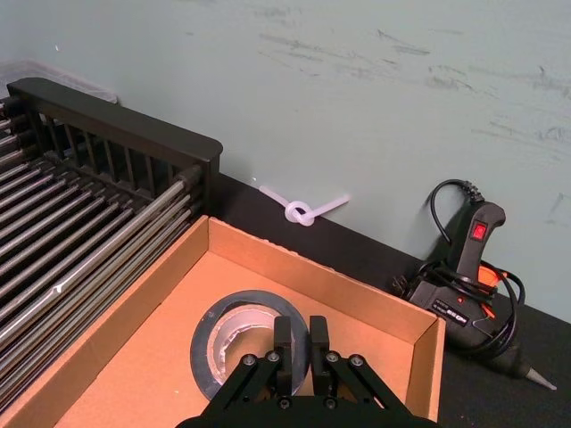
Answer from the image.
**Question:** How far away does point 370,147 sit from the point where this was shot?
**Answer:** Looking through the camera, point 370,147 is about 30.2 centimetres away.

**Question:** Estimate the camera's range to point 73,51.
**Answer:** From where the picture was taken, point 73,51 is about 41.9 centimetres away.

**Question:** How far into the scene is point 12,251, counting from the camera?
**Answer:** The estimated depth of point 12,251 from the camera is 27.7 centimetres.

